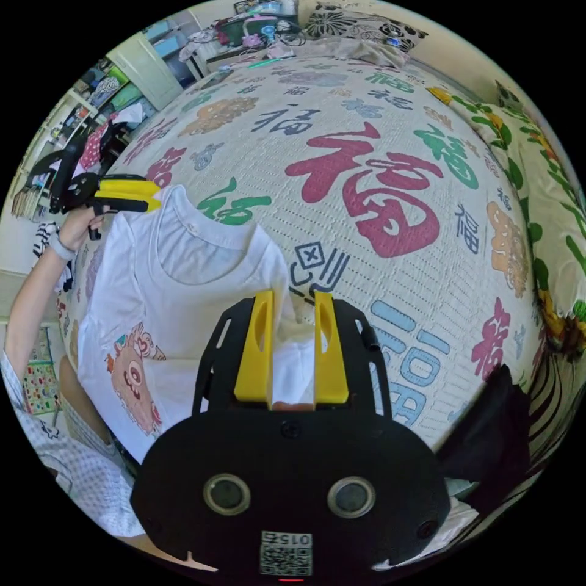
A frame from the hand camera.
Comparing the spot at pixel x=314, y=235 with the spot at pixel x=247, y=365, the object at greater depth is the spot at pixel x=314, y=235.
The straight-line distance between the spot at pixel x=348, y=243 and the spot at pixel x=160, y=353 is 26.4 centimeters.
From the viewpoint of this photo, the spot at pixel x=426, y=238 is 14.9 centimeters away.
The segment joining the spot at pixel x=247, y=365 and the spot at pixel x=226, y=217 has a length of 17.4 centimeters.
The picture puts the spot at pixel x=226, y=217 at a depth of 17.9 centimeters.
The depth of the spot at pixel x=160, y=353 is 18.2 centimeters.
